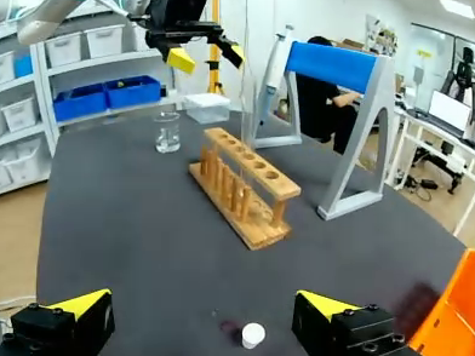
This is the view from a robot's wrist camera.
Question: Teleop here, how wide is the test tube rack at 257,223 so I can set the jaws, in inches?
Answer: 4.1 inches

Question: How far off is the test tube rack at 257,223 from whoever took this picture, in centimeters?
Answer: 36.7 centimeters

